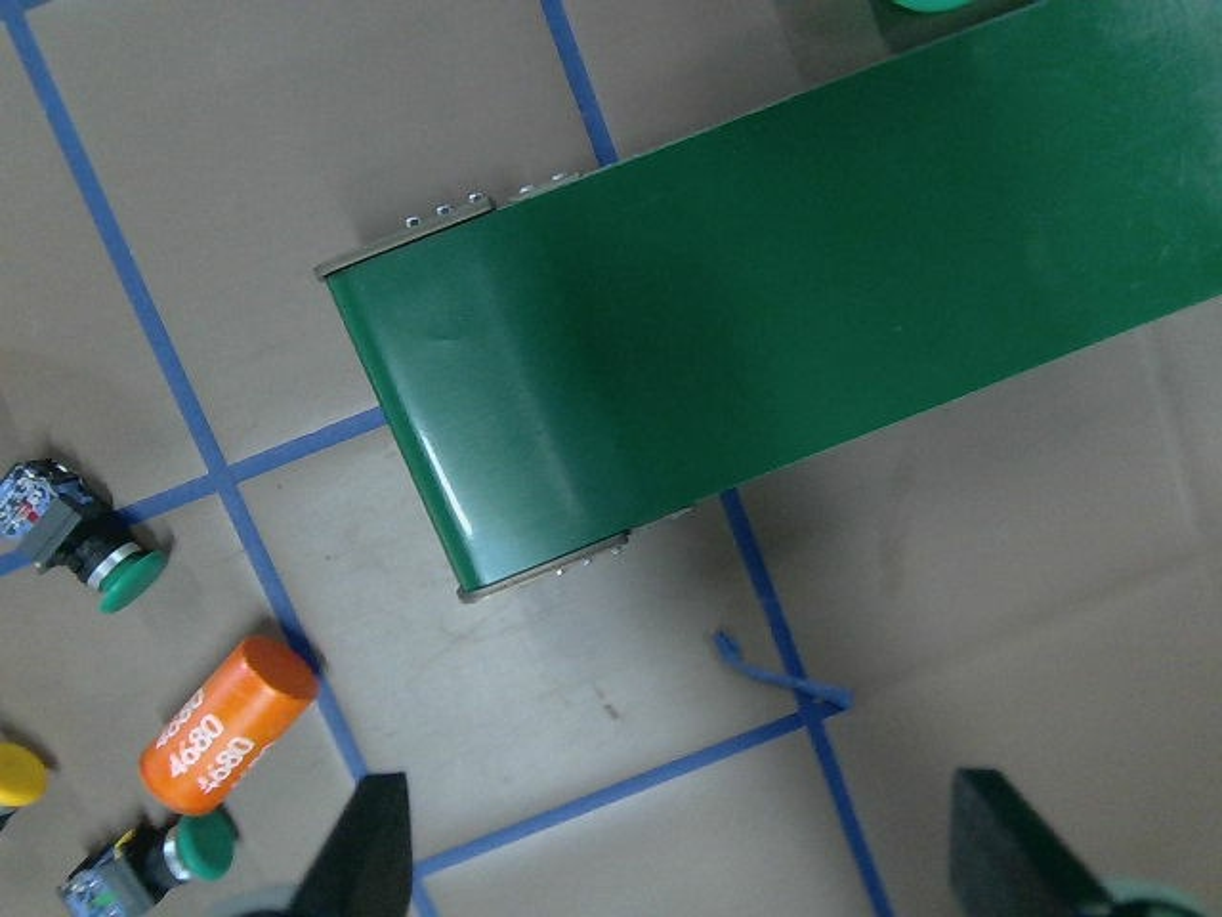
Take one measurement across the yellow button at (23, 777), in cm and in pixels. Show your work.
True span: about 2.9 cm
Opposite edges: (23, 747), (23, 805)
Span in pixels = 805 - 747 = 58 px
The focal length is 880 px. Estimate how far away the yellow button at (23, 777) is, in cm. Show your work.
Depth = focal length * true span / span in pixels = 880 * 2.9 / 58 = 44.0 cm
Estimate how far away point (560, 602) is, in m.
0.470
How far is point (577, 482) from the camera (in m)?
0.387
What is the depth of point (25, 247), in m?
0.425
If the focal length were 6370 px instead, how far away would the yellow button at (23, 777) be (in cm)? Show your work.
Depth = focal length * true span / span in pixels = 6370 * 2.9 / 58 = 318.5 cm
